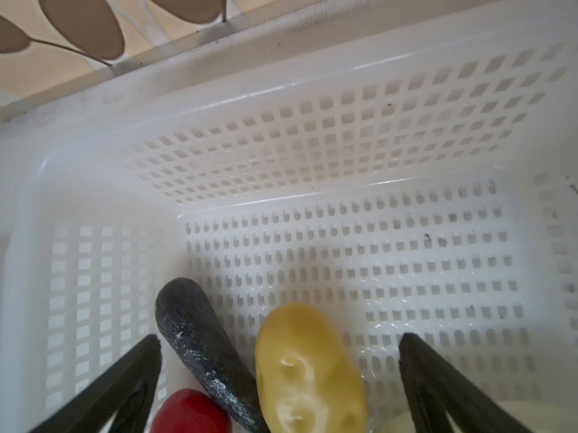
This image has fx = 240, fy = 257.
In its own frame, the gripper should go toward the basket at pixel (300,157) by 16 mm to the right and 43 mm up.
The horizontal and vertical correction to target the close potato at pixel (308,371) is 18 mm to the right and 57 mm down.
In the pointing direction, the distance still to close between the jaws and the close potato at pixel (308,371) is 27 mm.
The forward distance from the fingertips along the tool axis to the basket at pixel (300,157) is 103 mm.
